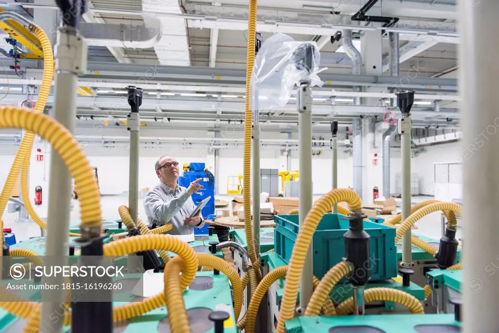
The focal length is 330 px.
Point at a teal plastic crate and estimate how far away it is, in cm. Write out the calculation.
Position in the image: (336, 244)
Edge pixels: (275, 232), (395, 253)
Size in pixels = sqrt((395 - 275)^2 + (253 - 232)^2) = 122 px
Real size: about 67.4 cm
Distance from the camera = focal length * real size / size in pixels = 330 * 67.4 / 122 = 182.3 cm
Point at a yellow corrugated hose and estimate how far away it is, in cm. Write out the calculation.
Position in the image: (384, 296)
Edge pixels: (336, 306), (417, 299)
Size in pixels = sqrt((417 - 336)^2 + (306 - 299)^2) = 81 px
Real size: about 41.0 cm
Distance from the camera = focal length * real size / size in pixels = 330 * 41.0 / 81 = 167.0 cm
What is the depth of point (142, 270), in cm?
178.0
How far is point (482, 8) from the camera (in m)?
1.022
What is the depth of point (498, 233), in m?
1.014
